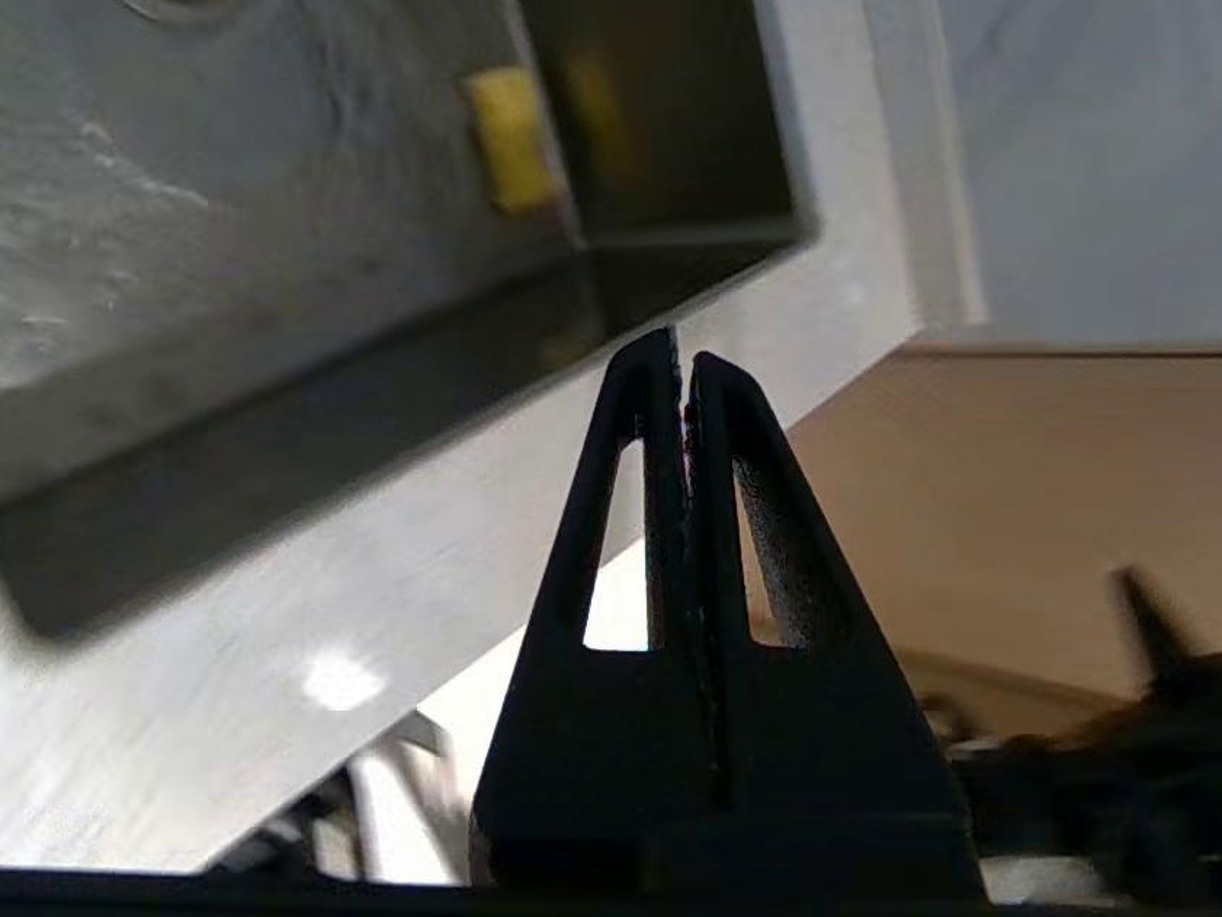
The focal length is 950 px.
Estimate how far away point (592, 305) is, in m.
0.655
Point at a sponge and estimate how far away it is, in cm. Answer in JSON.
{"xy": [510, 157], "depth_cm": 71.5}
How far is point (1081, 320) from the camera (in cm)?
64.3
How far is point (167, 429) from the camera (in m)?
0.560
